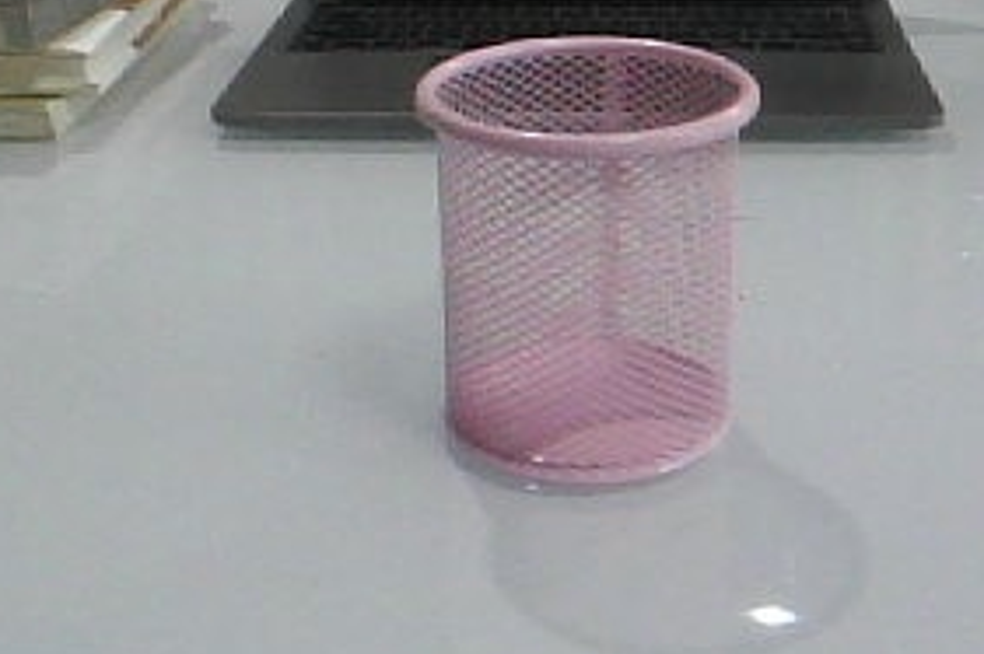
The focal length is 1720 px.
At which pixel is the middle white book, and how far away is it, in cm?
(82, 54), 71.5 cm
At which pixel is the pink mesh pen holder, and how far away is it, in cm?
(590, 183), 41.9 cm
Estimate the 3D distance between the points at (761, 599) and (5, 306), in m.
0.29
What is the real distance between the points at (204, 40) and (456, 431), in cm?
45.7
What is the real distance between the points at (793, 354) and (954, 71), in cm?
31.4
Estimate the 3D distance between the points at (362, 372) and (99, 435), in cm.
8.0
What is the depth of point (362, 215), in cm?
64.6
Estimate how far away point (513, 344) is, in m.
0.44
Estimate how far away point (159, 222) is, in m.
0.64
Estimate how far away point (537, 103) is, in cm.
49.3
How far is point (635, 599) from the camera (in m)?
0.41
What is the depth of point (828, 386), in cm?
51.2
